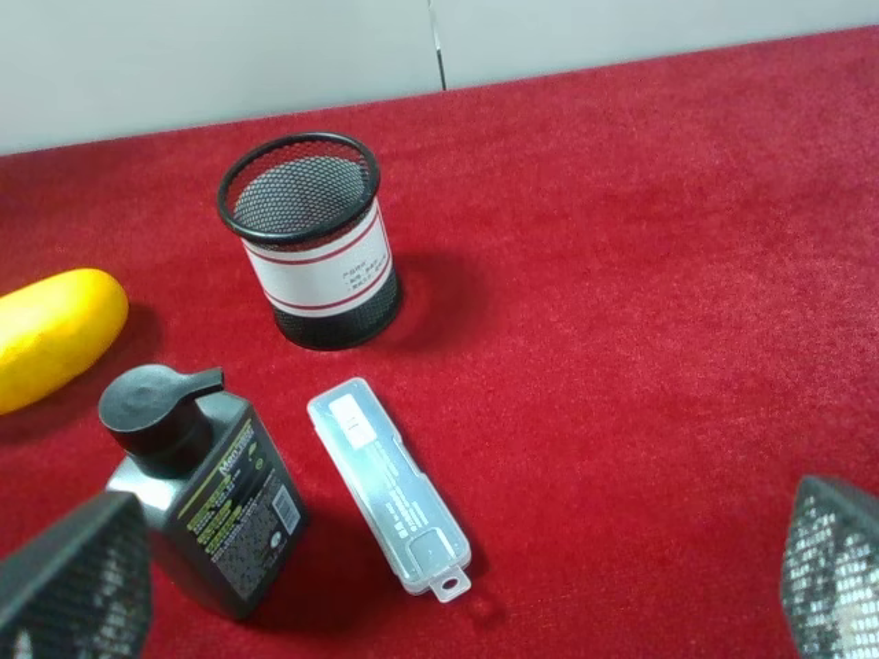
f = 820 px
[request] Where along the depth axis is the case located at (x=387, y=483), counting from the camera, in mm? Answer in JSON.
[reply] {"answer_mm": 408}
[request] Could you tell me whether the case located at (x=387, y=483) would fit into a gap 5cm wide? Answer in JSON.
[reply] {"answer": true}
